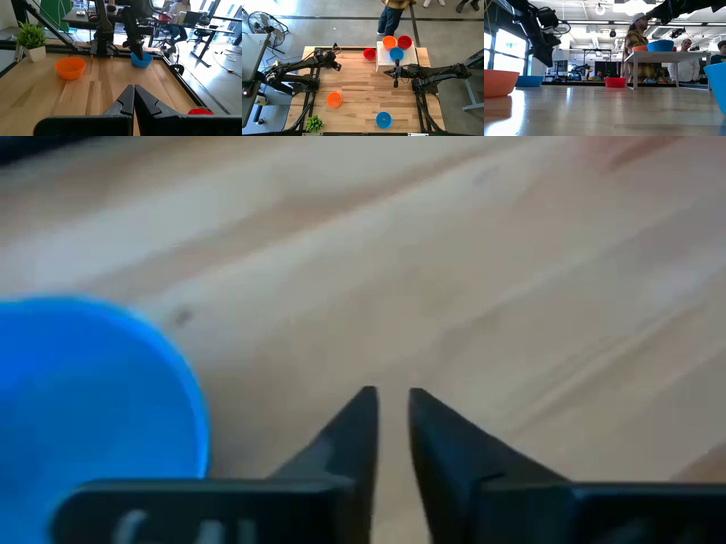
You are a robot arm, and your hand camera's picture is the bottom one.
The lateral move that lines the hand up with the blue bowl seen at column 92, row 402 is 15 cm left.
